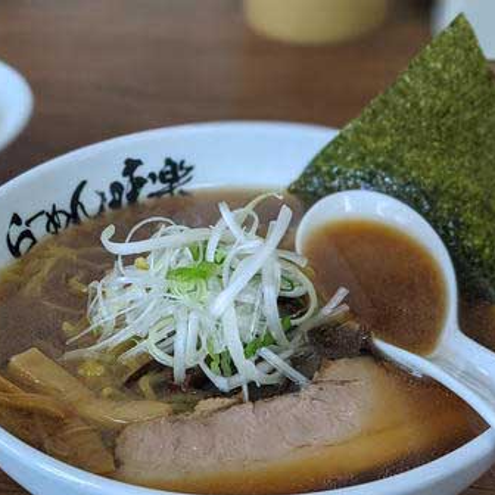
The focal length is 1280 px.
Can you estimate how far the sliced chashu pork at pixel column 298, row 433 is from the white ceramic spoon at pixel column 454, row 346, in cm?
7.0 centimetres.
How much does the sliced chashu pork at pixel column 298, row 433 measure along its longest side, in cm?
10.7 centimetres.
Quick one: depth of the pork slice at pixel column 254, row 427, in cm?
38.9 centimetres.
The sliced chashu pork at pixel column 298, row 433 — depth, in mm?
386 millimetres.
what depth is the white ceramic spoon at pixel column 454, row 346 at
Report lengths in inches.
16.5 inches.
